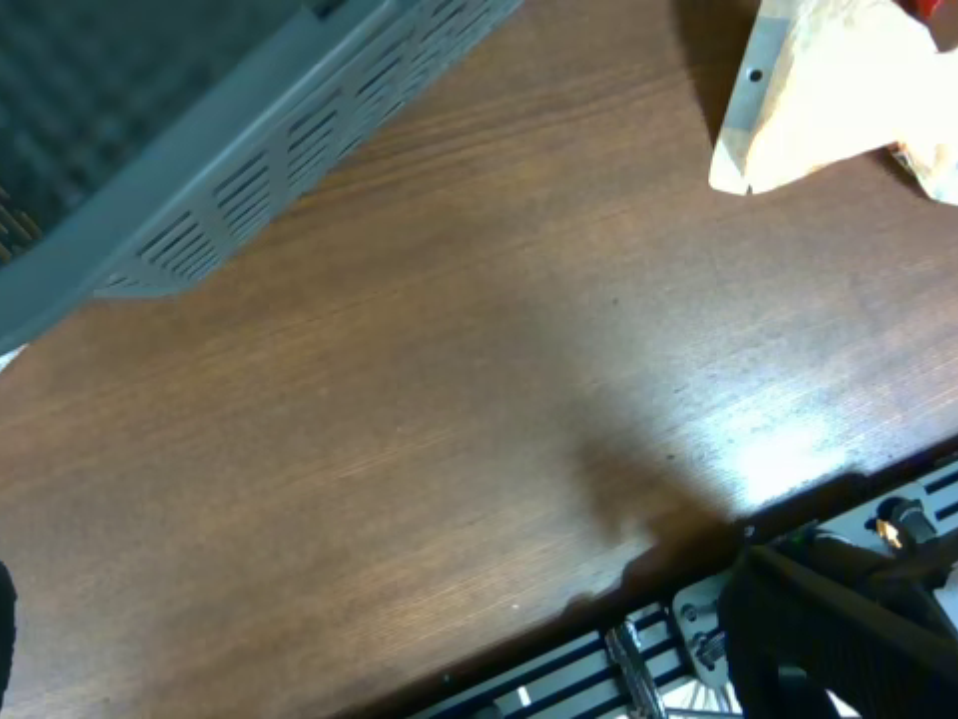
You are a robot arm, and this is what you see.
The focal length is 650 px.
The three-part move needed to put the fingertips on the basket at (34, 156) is 22 centimetres to the left, 1 centimetre up and 33 centimetres forward.
